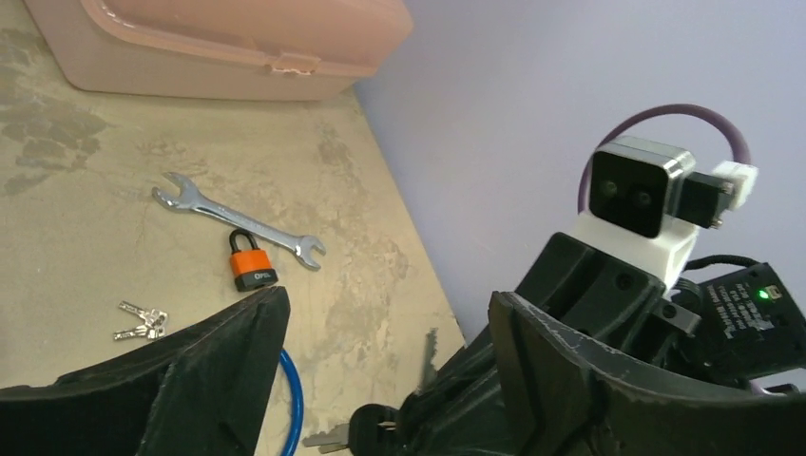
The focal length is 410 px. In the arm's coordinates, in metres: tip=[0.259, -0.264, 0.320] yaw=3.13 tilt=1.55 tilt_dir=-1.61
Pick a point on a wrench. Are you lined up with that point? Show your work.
Wrench: pixel (238, 219)
Going straight down, the gripper lands at: (89, 438)
Gap right in the picture ~ 0.046 m
Gap up in the picture ~ 0.243 m
Picture right, in the arm's axes = (cos(yaw), sin(yaw)) = (cos(3.13), sin(3.13)) = (-1.000, 0.012)
Picture up, in the arm's axes = (-sin(yaw), cos(yaw)) = (-0.012, -1.000)
Move = gap right * picture right + gap up * picture up = 0.046 * (-1.000, 0.012) + 0.243 * (-0.012, -1.000) = (-0.049, -0.242) m
Goal = tip + move = (0.259, -0.264) + (-0.049, -0.242) = (0.210, -0.506) m
Distance to move = sqrt((-0.049)**2 + (-0.242)**2) = 0.247 m
Lined up (within 0.02 m)? 0.247 >= 0.02, so no
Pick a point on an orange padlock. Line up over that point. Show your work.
Orange padlock: pixel (253, 268)
Going straight down, the gripper lands at: (89, 438)
Gap right in the picture ~ 0.074 m
Gap up in the picture ~ 0.181 m
Picture right, in the arm's axes = (cos(yaw), sin(yaw)) = (cos(3.13), sin(3.13)) = (-1.000, 0.012)
Picture up, in the arm's axes = (-sin(yaw), cos(yaw)) = (-0.012, -1.000)
Move = gap right * picture right + gap up * picture up = 0.074 * (-1.000, 0.012) + 0.181 * (-0.012, -1.000) = (-0.076, -0.180) m
Goal = tip + move = (0.259, -0.264) + (-0.076, -0.180) = (0.183, -0.444) m
Distance to move = sqrt((-0.076)**2 + (-0.180)**2) = 0.195 m
Lined up already (within 0.02 m)? 0.195 >= 0.02, so no
